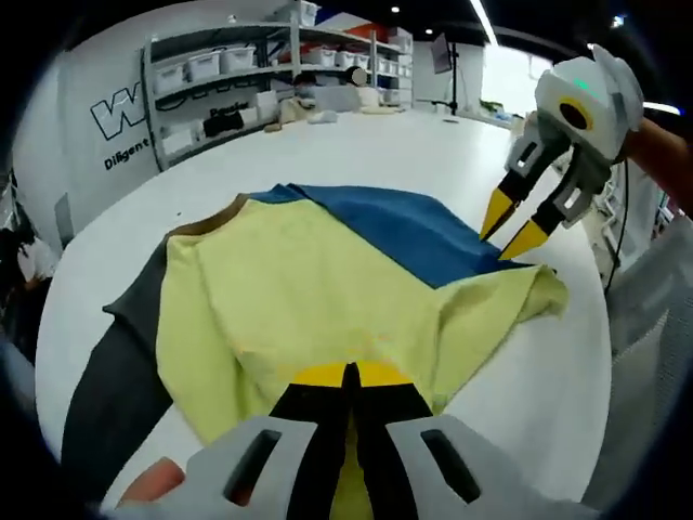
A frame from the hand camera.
(1) Please tell me the depth of pixel column 351, row 187 as seen from the camera. In cm, please. A rough figure will do. Answer in a sentence.
Solution: Pixel column 351, row 187 has a depth from the camera of 31 cm.
(2) camera distance: pixel column 321, row 160 less than pixel column 326, row 346?
Solution: No
(3) Along the viewing direction, how far away is pixel column 365, row 287 (cm)? A rough figure will do. Answer in a sentence.
Solution: The image puts pixel column 365, row 287 at a depth of 18 cm.
(4) Let me know the depth of pixel column 256, row 388. In cm, please. A rough figure will do. Answer in a sentence.
Solution: Seen from the camera, pixel column 256, row 388 lies at a depth of 11 cm.
